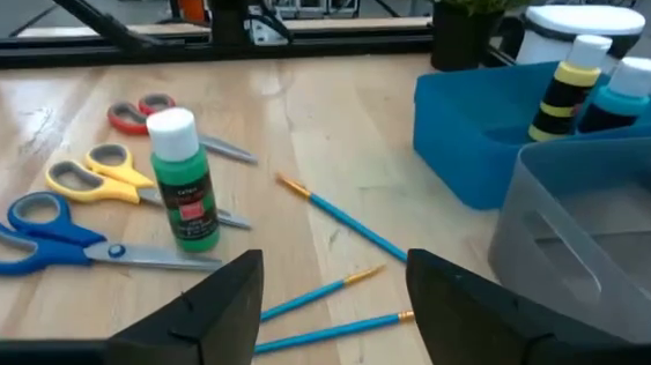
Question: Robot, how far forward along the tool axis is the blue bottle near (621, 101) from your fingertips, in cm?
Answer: about 20.0 cm

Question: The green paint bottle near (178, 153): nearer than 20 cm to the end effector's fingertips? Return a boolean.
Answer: true

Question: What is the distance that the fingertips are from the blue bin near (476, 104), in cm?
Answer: about 33.5 cm

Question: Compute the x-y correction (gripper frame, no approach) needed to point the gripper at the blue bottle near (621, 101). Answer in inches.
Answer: 9.4 in to the right / 1.1 in up

